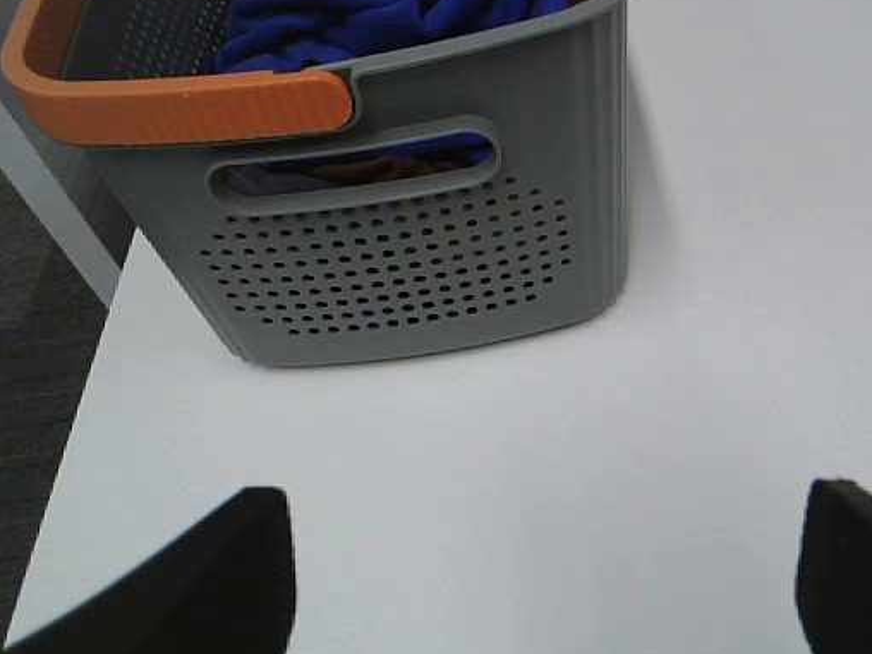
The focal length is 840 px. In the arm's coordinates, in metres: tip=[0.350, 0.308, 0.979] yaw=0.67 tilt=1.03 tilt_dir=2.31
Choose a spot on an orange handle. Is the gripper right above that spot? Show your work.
Orange handle: at (170, 102)
Spot straight below the gripper: below the picture
Offset right in the picture ≈ -0.142 m
Offset up in the picture ≈ 0.206 m
Picture right, in the arm's axes = (cos(yaw), sin(yaw)) = (cos(0.67), sin(0.67)) = (0.784, 0.621)
Picture up, in the arm's axes = (-sin(yaw), cos(yaw)) = (-0.621, 0.784)
Move = offset right × picture right + offset up × picture up = -0.142 × (0.784, 0.621) + 0.206 × (-0.621, 0.784) = (-0.239, 0.073) m
Target = tip + move = (0.350, 0.308) + (-0.239, 0.073) = (0.111, 0.381) m
Distance to move = √((-0.239)² + 0.073²) = 0.250 m
Lined up (within 0.02 m)? 0.250 ≥ 0.02, so no
